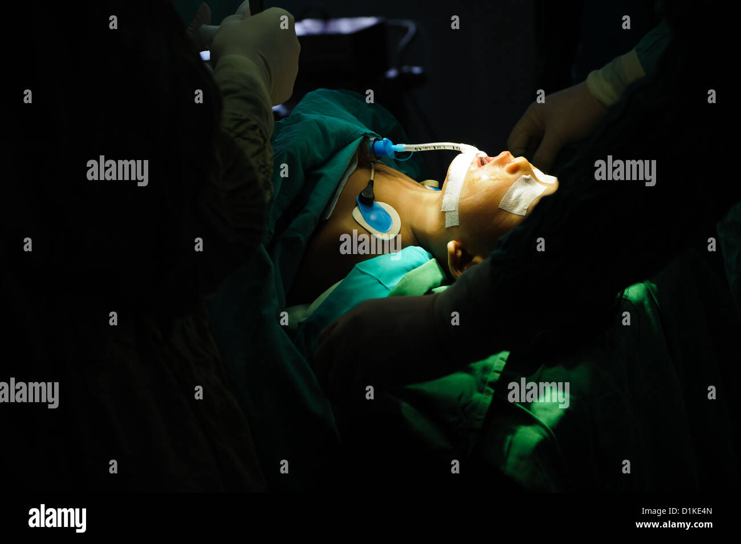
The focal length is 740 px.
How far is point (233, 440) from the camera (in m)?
0.592
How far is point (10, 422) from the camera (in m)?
0.503
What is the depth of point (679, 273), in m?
0.836
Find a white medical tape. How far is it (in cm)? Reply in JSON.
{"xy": [455, 187], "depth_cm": 83.4}
